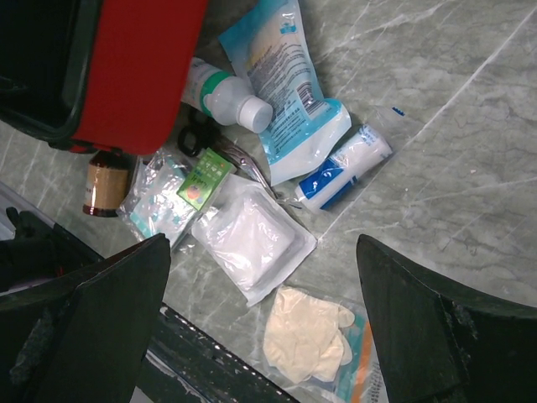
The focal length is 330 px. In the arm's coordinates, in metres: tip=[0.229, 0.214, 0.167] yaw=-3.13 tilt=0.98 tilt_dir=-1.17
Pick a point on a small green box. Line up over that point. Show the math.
Small green box: at (202, 184)
Spot straight below the gripper: (359, 222)
Gap right in the picture ≈ -0.150 m
Gap up in the picture ≈ 0.035 m
Picture right, in the arm's axes = (cos(yaw), sin(yaw)) = (cos(-3.13), sin(-3.13)) = (-1.000, -0.012)
Picture up, in the arm's axes = (-sin(yaw), cos(yaw)) = (0.012, -1.000)
Move = gap right × picture right + gap up × picture up = -0.150 × (-1.000, -0.012) + 0.035 × (0.012, -1.000) = (0.150, -0.033) m
Target = tip + move = (0.229, 0.214) + (0.150, -0.033) = (0.379, 0.181) m
Distance to move = √(0.150² + (-0.033)²) = 0.154 m
Lined up before moving (within 0.02 m)? 0.154 ≥ 0.02, so no
